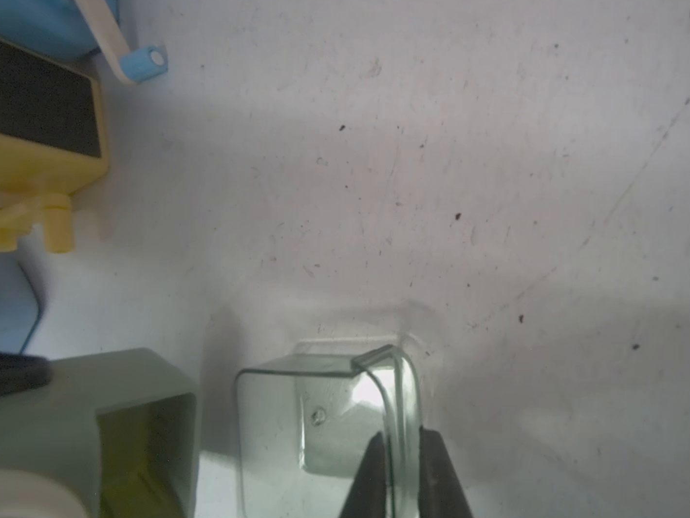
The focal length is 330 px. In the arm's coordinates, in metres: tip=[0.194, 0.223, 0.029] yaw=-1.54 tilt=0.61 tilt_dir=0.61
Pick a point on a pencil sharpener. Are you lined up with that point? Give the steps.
Pencil sharpener: pixel (70, 411)
Where the gripper would land, going straight down: (406, 419)
Gap right in the picture: about -0.090 m
Gap up in the picture: about 0.007 m
Picture right, in the arm's axes = (cos(yaw), sin(yaw)) = (cos(-1.54), sin(-1.54)) = (0.031, -1.000)
Picture up, in the arm's axes = (-sin(yaw), cos(yaw)) = (1.000, 0.031)
Move = gap right * picture right + gap up * picture up = -0.090 * (0.031, -1.000) + 0.007 * (1.000, 0.031) = (0.004, 0.090) m
New position = tip + move = (0.194, 0.223) + (0.004, 0.090) = (0.198, 0.313) m
Distance to move = sqrt(0.004^2 + 0.090^2) = 0.090 m
Lined up (within 0.02 m)? 0.090 >= 0.02, so no
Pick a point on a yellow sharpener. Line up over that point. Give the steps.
Yellow sharpener: pixel (5, 126)
Where the gripper would land, going straight down: (406, 419)
Gap right in the picture: about -0.166 m
Gap up in the picture: about 0.102 m
Picture right, in the arm's axes = (cos(yaw), sin(yaw)) = (cos(-1.54), sin(-1.54)) = (0.031, -1.000)
Picture up, in the arm's axes = (-sin(yaw), cos(yaw)) = (1.000, 0.031)
Move = gap right * picture right + gap up * picture up = -0.166 * (0.031, -1.000) + 0.102 * (1.000, 0.031) = (0.097, 0.169) m
New position = tip + move = (0.194, 0.223) + (0.097, 0.169) = (0.291, 0.392) m
Distance to move = sqrt(0.097^2 + 0.169^2) = 0.195 m
Lined up before moving (within 0.02 m)? 0.195 >= 0.02, so no
